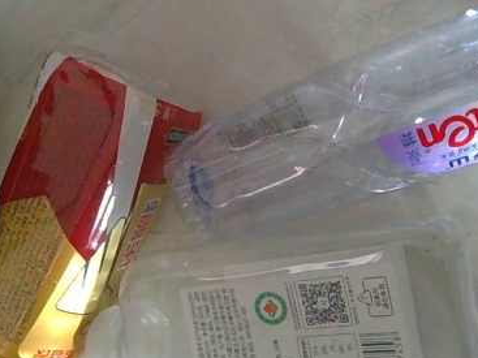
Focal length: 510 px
For the TCP to aim directly at the white label at pixel (304, 350), the required in-plane correction is 22mm right and 75mm down.
The forward offset of the white label at pixel (304, 350) from the gripper's fingertips along the approach axis is 65mm.
